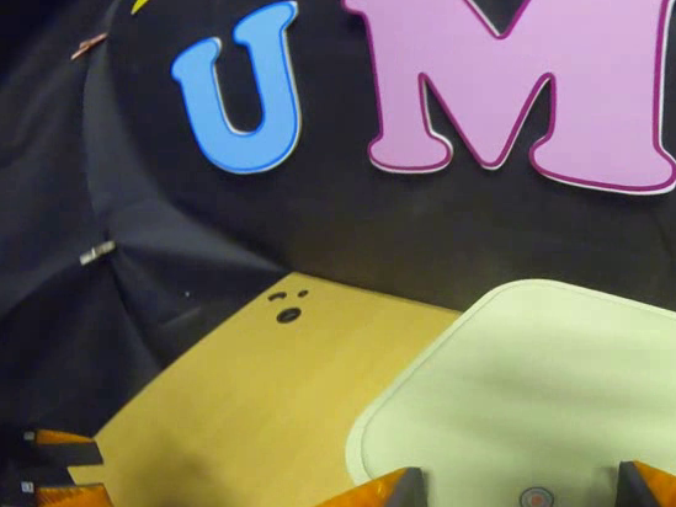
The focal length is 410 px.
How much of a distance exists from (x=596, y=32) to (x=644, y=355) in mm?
292

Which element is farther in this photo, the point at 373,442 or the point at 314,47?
the point at 314,47

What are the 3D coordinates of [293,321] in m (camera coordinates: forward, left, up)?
(0.751, 0.089, -0.140)

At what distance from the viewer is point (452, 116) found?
1.214 ft

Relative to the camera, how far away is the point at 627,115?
0.822 ft

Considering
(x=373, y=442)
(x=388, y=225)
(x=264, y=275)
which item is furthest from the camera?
(x=264, y=275)

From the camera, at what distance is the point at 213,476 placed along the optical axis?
18.07 inches

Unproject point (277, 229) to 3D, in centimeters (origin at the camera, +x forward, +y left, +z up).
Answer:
(74.4, 11.7, 5.2)

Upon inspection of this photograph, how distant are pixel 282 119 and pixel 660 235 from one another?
1.613ft

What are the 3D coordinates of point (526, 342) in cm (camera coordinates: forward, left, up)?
(19.8, -10.4, -5.7)

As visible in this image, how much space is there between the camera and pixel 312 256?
0.754 m

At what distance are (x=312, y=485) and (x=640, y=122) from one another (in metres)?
0.556

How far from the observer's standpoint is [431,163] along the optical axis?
0.425m

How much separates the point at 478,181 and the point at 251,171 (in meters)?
0.377

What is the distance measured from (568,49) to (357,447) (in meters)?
0.360

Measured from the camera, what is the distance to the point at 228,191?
731 mm

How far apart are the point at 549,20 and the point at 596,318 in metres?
0.286

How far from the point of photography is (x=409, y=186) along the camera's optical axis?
1.556 ft

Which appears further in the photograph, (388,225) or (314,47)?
(388,225)

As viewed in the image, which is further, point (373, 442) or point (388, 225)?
point (388, 225)

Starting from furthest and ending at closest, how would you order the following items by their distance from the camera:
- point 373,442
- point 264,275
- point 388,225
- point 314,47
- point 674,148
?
1. point 264,275
2. point 388,225
3. point 314,47
4. point 674,148
5. point 373,442

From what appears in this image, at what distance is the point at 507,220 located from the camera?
1.344ft

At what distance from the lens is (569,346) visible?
185 mm
